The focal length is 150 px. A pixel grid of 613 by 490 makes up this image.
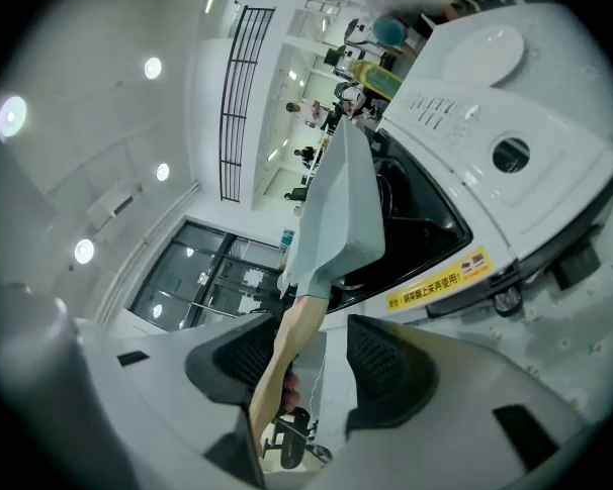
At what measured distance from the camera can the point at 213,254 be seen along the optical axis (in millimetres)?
4633

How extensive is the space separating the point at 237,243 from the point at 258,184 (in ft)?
7.84

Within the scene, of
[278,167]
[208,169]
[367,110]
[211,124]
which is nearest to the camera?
[367,110]

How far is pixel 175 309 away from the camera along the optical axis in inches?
130.65

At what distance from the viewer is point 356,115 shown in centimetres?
213.3

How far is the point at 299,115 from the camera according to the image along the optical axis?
2.61 metres

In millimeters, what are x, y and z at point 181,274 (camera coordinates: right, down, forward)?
(-3833, 922, 3919)

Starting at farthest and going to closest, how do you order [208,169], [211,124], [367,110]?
[208,169], [211,124], [367,110]

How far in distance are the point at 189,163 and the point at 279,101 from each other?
379.5 cm

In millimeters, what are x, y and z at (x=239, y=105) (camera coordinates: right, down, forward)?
(-1882, -3826, 3096)

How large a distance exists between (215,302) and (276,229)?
3.17 metres

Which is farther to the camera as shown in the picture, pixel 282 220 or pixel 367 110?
pixel 282 220

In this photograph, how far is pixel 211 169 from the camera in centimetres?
458.6

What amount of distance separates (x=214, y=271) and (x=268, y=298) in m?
1.84

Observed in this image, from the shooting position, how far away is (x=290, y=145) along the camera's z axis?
6.81 meters

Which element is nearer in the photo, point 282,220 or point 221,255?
point 221,255

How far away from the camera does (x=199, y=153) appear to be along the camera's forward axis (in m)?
4.12

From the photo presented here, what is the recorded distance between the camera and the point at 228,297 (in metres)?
4.03

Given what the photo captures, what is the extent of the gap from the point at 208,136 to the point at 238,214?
2.87m

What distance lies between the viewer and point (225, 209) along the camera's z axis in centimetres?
530.3

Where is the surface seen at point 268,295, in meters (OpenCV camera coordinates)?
(-1.148, 1.532, 4.443)

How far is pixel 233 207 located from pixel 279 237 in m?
2.21
